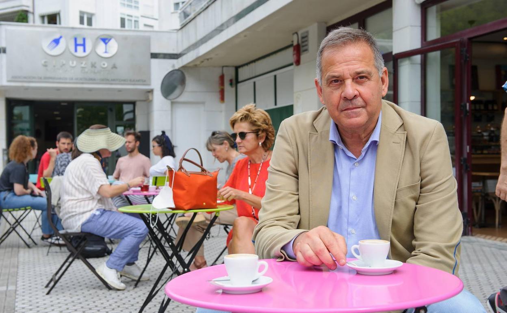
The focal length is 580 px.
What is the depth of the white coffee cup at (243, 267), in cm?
154.3
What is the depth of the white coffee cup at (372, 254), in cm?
171.5
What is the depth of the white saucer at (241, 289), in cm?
151.1
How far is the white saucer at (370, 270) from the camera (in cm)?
170.2
